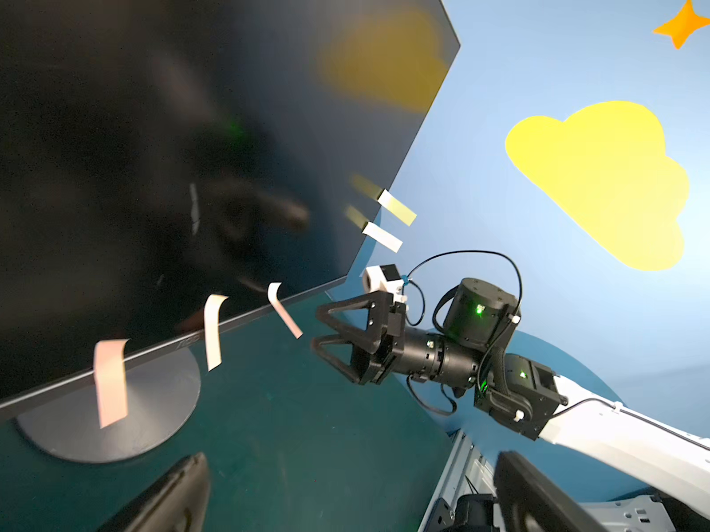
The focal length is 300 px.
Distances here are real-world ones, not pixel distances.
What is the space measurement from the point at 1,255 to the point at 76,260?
30 millimetres

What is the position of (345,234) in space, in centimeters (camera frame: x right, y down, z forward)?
(-1.4, -4.0, 44.0)

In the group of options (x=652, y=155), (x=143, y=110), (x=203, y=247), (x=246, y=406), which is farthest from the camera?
(x=652, y=155)

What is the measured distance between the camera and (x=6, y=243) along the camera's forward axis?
142mm

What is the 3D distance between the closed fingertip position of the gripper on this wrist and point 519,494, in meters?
0.047

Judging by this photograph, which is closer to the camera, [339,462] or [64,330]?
[64,330]

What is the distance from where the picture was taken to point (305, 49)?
0.212 m

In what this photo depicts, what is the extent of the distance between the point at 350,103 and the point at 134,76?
0.174 meters

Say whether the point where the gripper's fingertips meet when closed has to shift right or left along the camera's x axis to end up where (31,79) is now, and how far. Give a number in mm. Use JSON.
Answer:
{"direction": "left", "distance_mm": 127}

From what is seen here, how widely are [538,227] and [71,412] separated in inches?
30.93

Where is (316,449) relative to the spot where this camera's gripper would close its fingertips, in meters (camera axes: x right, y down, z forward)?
(-0.065, 0.236, 0.396)

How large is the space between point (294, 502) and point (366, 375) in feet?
0.763

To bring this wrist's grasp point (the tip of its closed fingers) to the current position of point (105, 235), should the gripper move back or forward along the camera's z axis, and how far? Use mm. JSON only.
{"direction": "forward", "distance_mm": 84}

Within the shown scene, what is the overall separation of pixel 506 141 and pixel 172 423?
2.407 feet

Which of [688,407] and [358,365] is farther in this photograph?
[688,407]

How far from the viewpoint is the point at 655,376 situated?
1.779 ft

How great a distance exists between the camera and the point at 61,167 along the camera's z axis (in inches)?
5.64

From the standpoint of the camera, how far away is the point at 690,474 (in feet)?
0.914

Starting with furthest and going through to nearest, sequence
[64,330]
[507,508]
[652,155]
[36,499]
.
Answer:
[652,155] > [36,499] > [64,330] > [507,508]

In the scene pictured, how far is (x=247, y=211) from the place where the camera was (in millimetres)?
253

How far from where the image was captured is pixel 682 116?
1.609 feet

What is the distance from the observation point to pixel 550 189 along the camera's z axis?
1.935 feet

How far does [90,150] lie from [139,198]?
34 millimetres

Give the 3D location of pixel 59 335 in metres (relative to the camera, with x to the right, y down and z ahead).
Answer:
(-0.188, 0.042, 0.185)

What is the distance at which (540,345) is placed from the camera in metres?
0.632

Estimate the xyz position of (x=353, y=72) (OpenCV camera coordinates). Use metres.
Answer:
(-0.002, -0.149, 0.259)
